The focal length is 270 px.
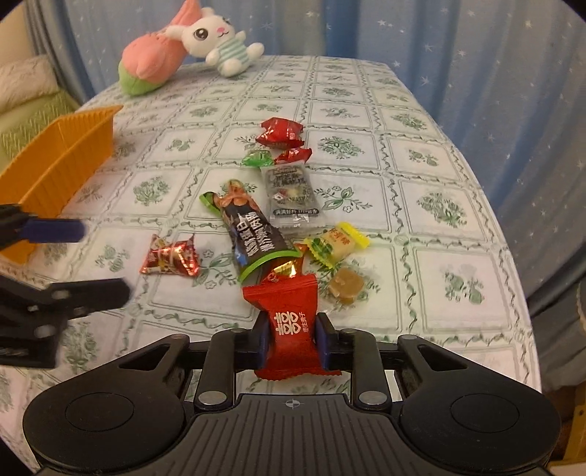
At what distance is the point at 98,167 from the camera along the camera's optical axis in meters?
0.306

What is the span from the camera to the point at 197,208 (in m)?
0.245

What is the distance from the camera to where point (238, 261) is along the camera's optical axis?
18.9cm

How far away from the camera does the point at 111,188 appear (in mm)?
274

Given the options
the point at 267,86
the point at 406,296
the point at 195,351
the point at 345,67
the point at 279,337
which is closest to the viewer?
the point at 195,351

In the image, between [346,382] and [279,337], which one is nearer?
[279,337]

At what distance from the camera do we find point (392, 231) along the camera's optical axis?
22.3cm

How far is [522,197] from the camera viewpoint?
0.728 m

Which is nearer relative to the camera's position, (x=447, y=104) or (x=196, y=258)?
(x=196, y=258)

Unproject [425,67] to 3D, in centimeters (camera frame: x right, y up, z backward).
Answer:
(37.0, 51.8, -56.4)

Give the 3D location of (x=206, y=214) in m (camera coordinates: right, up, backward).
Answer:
(-0.078, 0.035, -0.240)

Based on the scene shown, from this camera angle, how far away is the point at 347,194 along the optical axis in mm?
251

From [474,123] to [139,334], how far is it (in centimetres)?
88.0

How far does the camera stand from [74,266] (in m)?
0.209

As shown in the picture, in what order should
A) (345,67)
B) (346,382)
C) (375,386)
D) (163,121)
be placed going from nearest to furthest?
(375,386) < (346,382) < (163,121) < (345,67)

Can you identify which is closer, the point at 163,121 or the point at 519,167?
the point at 163,121

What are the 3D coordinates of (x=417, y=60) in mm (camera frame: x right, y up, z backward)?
(343, 527, -552)

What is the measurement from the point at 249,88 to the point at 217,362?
1.530ft

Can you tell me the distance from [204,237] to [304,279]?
0.111 meters

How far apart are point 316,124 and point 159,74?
0.364m

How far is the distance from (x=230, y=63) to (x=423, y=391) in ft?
1.867

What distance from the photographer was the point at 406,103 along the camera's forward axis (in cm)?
37.6

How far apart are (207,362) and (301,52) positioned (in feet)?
2.464
